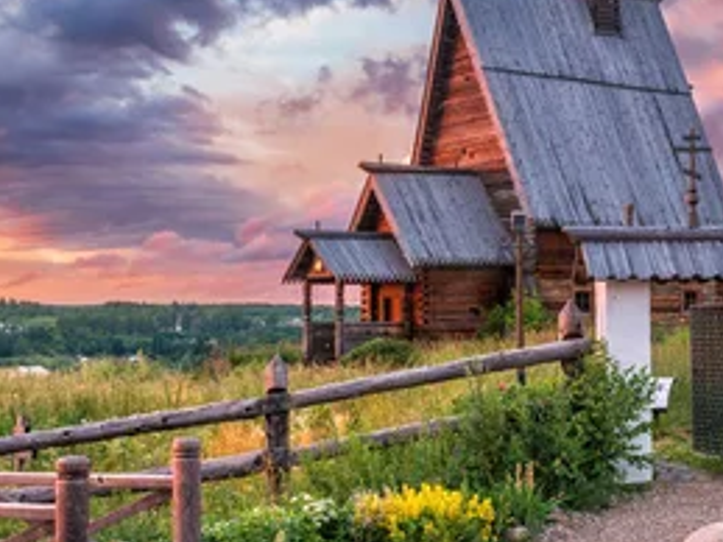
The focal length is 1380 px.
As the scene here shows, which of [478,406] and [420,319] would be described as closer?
[478,406]

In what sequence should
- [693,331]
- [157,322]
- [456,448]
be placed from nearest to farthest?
[456,448], [693,331], [157,322]

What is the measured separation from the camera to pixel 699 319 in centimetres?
1510

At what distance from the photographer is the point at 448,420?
12.7m

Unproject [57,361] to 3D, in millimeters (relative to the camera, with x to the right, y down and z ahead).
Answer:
(-6930, 2055, 32384)

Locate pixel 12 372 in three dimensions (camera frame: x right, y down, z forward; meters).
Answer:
(-6.18, 1.80, 25.27)

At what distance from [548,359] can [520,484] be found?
2.05 meters

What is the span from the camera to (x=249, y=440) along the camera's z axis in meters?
15.3

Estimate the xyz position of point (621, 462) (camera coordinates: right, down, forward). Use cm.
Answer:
(256, 188, 1351)

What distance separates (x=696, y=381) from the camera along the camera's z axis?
1522 cm

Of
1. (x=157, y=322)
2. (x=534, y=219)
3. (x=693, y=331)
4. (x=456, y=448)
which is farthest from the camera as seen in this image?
(x=157, y=322)

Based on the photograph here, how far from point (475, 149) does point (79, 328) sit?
945 inches

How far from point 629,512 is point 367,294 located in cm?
2062

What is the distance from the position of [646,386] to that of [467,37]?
1966cm

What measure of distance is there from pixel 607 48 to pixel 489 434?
78.9ft

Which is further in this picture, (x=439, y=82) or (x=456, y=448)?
(x=439, y=82)

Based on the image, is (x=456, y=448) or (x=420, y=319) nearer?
(x=456, y=448)

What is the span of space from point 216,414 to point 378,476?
158 centimetres

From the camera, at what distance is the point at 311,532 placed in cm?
1025

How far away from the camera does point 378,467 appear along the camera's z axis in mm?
12185

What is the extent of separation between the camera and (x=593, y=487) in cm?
1272

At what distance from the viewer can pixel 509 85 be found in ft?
105

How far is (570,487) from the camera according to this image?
12669 mm
